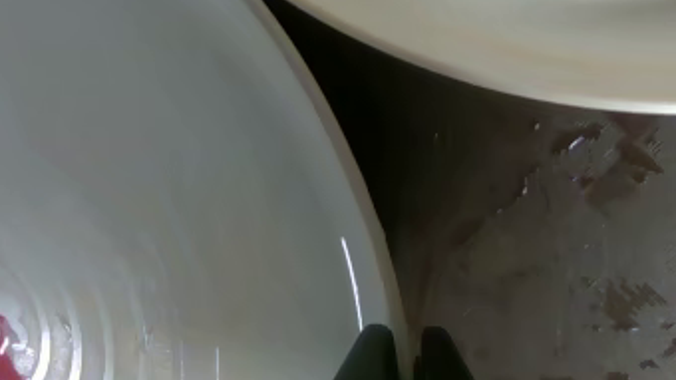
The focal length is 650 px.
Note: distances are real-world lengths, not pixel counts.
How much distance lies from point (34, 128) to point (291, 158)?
5.1cm

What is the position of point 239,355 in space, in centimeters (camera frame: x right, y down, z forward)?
(-1.7, 2.9, 12.2)

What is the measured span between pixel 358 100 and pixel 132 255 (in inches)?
2.02

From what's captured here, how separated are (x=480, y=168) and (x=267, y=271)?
1.62 inches

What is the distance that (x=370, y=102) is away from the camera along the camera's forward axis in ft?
0.359

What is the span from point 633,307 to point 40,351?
112 millimetres

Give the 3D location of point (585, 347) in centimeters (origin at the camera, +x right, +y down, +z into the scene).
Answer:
(4.3, 2.7, 11.1)

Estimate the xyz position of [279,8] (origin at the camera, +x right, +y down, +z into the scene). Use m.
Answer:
(-0.010, -0.030, 0.106)

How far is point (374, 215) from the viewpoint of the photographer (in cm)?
11.3

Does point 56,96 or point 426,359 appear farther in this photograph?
point 56,96

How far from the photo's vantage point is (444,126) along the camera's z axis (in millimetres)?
106

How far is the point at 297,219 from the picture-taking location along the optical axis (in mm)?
113

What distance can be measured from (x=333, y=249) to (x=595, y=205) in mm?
44

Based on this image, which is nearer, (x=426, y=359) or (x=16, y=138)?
(x=426, y=359)

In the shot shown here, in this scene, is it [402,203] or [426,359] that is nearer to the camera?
[426,359]

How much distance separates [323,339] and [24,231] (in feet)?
0.204

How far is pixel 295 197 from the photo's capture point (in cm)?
11.2

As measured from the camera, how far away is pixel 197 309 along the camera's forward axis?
4.83 inches

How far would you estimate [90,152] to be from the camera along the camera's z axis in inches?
4.80

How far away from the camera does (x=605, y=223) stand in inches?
4.05

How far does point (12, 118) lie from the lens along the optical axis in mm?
126
